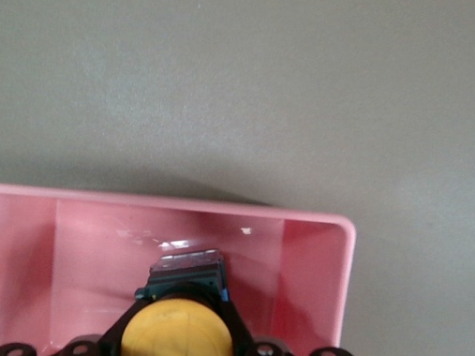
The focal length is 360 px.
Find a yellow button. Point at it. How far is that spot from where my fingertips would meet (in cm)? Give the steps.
Where the fingertips would meet: at (186, 321), depth ≈ 16.4 cm
Yellow button: at (177, 347), depth ≈ 12.2 cm
Forward = object depth − fingertip depth = 12.2 − 16.4 = -4.2 cm
Right of the fingertips ≈ 0.0 cm
Down from the fingertips ≈ -0.7 cm
Total distance = √(forward² + right² + down²) = √((-4.2)² + 0.0² + (-0.7)²) = 4.3 cm
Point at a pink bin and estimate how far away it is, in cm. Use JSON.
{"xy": [54, 260], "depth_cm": 19.9}
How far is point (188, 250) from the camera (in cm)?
20.3
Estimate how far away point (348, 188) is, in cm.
20.5
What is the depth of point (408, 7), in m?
0.197
